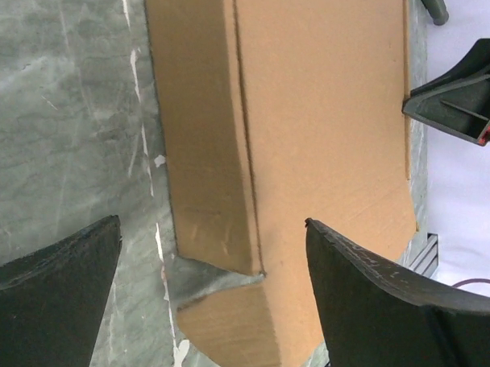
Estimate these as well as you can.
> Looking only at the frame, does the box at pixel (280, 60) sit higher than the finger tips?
yes
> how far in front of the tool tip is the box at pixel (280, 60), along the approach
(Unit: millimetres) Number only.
87
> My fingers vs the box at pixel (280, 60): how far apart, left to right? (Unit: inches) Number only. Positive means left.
-1.3
